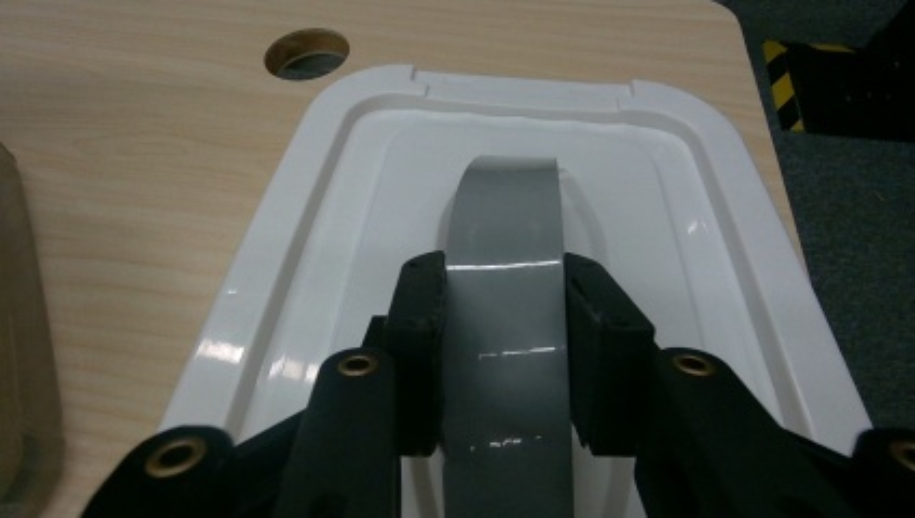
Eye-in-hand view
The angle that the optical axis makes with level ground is 59 deg.
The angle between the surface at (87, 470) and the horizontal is 0 deg.
